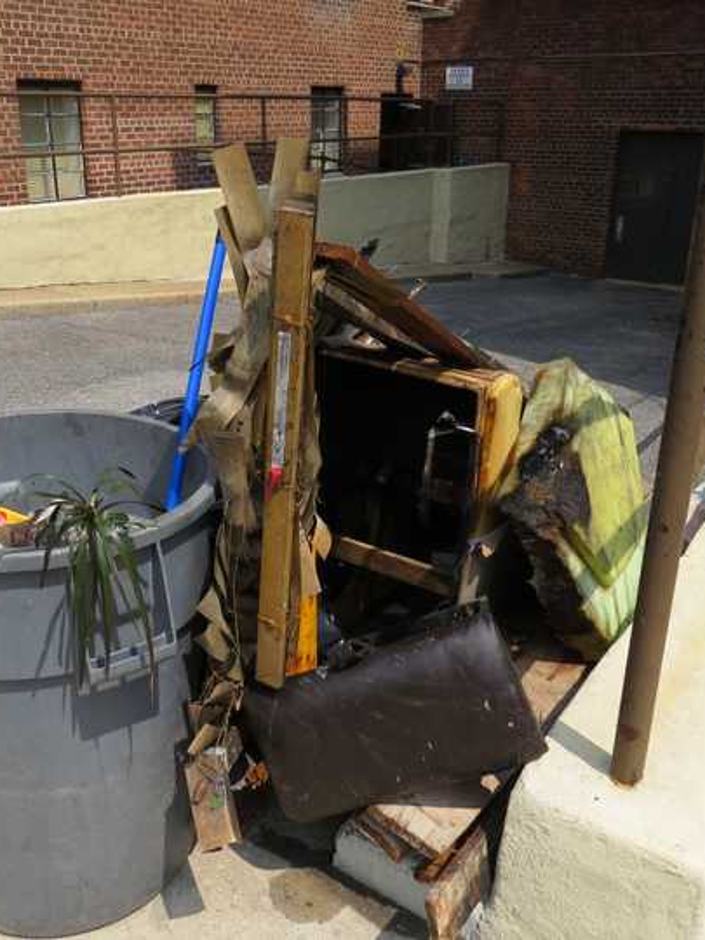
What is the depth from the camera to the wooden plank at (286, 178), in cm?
198.0
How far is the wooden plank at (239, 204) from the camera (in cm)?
204.9
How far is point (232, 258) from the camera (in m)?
2.10
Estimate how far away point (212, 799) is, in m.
2.20
